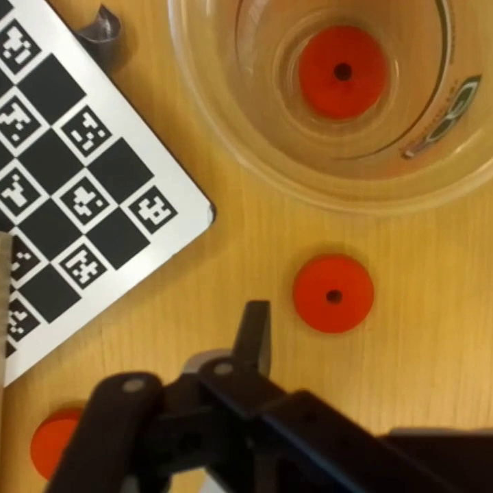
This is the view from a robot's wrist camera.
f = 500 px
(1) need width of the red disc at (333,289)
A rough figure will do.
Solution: 4 cm.
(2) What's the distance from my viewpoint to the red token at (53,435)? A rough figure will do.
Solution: 23 cm.
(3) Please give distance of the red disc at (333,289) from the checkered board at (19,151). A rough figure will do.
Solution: 14 cm.
